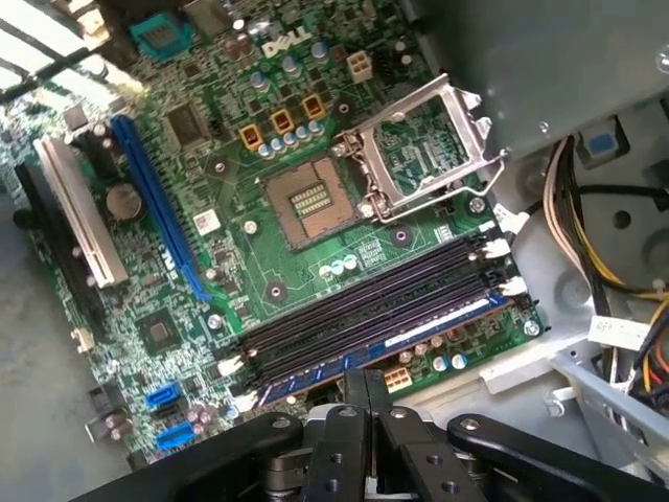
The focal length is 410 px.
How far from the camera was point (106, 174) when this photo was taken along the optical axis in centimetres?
22.9

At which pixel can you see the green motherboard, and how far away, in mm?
(226, 226), 230 mm

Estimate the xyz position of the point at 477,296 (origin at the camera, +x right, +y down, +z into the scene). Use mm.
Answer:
(74, 21, 214)

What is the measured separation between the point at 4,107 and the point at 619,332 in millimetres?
349

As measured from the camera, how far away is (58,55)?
22.4cm

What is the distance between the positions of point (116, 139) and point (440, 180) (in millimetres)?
175

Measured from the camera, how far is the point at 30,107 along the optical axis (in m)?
0.234

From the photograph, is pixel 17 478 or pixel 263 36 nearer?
pixel 17 478

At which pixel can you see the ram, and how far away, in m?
(419, 326), 0.205 m

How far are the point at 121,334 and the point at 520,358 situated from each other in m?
0.228

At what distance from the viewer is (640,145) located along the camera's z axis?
0.732 ft

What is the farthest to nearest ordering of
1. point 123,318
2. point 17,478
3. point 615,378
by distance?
point 123,318 > point 615,378 > point 17,478

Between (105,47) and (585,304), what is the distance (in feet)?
0.959

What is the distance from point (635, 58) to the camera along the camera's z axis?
9.9cm

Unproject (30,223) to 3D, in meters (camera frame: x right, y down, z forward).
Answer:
(-0.170, -0.018, 0.229)

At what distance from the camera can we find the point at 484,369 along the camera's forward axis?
0.234 metres

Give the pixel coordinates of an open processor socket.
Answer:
(423, 146)

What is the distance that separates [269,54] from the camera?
0.734 feet

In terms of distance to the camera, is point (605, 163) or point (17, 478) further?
point (605, 163)

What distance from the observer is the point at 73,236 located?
227 mm
